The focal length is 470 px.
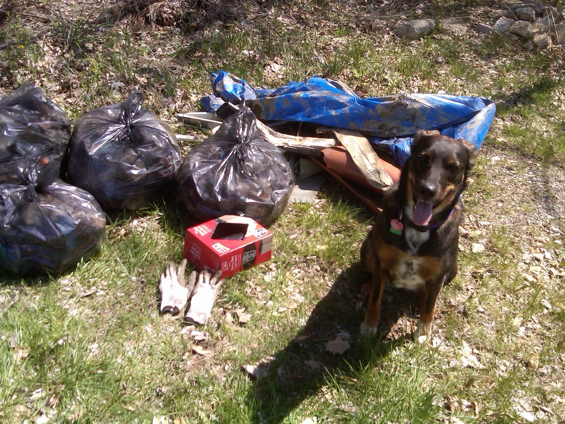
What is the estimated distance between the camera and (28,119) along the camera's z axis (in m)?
3.08

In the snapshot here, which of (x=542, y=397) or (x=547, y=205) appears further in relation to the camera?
(x=547, y=205)

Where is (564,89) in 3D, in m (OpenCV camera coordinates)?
(3.65, -1.59, 6.02)

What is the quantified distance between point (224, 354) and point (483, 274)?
2017 millimetres

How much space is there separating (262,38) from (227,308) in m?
3.93

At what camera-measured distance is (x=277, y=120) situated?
169 inches

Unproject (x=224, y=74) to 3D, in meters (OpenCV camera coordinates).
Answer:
(-0.57, -1.34, 4.55)

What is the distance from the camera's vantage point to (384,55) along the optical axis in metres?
5.96

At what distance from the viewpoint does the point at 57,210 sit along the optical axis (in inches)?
110

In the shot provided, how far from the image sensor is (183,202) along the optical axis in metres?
3.42

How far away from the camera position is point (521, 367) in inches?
112

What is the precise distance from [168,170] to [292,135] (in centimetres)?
131

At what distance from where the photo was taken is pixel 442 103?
414 centimetres

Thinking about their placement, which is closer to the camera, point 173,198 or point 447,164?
point 447,164

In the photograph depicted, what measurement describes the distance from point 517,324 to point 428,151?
4.84 feet

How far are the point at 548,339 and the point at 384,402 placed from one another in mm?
1377

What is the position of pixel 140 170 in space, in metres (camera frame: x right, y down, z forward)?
(-1.01, -0.30, 3.32)

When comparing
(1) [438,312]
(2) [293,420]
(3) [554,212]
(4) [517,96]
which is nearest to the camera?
(2) [293,420]

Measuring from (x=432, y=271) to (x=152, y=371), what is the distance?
5.44 feet

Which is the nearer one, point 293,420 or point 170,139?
point 293,420

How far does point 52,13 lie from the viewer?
17.3ft

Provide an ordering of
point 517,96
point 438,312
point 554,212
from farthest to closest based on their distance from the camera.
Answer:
1. point 517,96
2. point 554,212
3. point 438,312

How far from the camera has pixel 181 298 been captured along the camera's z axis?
290 centimetres
